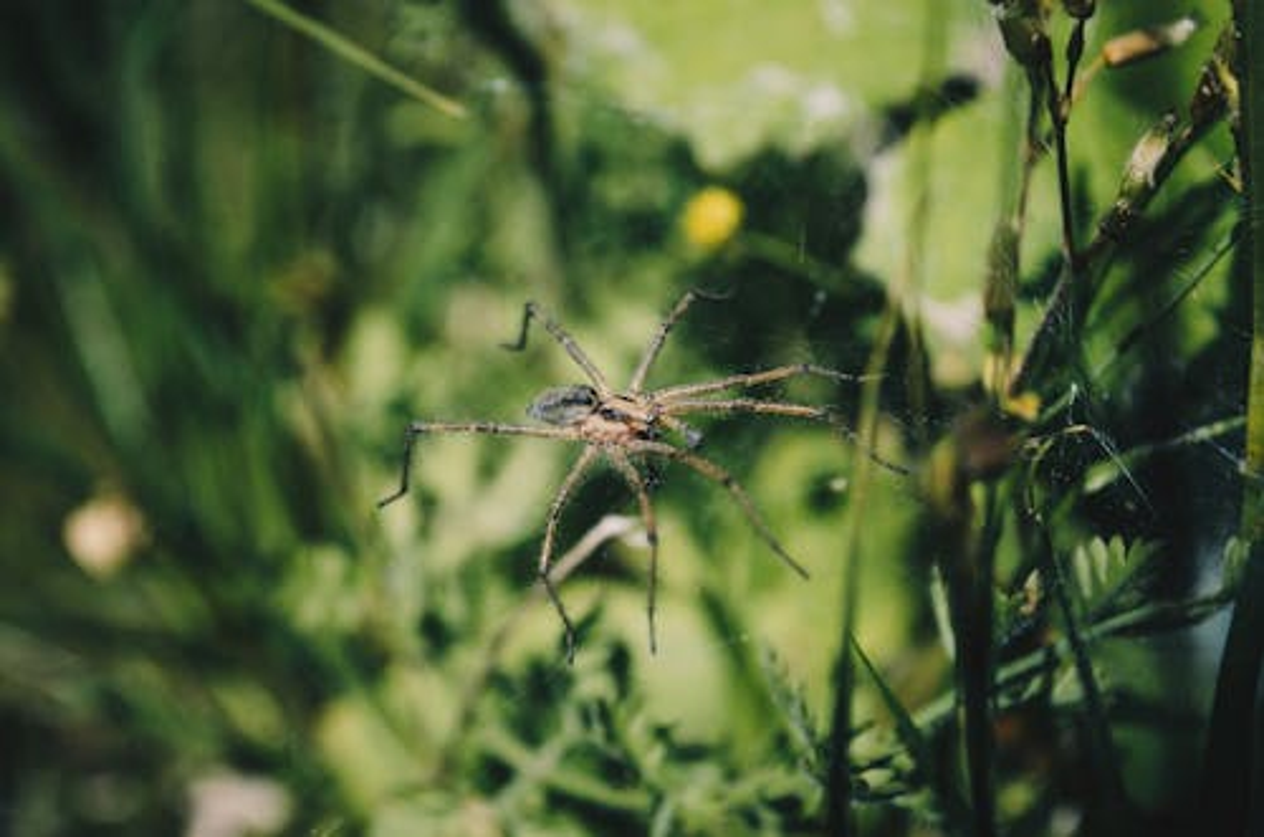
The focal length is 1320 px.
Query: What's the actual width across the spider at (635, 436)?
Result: 28 mm
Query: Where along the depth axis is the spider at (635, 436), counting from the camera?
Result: 105 mm
